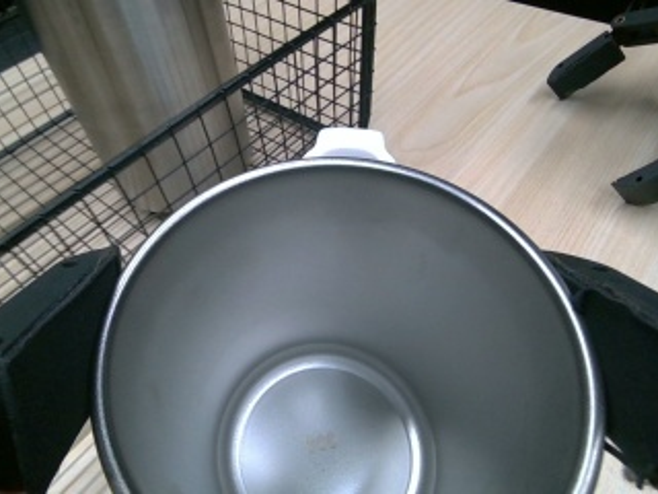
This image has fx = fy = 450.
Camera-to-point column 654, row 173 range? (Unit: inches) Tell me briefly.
About 9 inches.
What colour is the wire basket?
The wire basket is black.
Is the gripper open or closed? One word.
Open
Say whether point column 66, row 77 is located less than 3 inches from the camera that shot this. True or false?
False.
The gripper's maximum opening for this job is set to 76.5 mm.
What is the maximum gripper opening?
76.5 mm
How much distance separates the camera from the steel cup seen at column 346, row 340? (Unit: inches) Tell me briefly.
4 inches or so.
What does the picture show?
A metal cup is held between two black gripper fingers above a light wooden surface, beside a black wire basket with a metal cylinder in it.
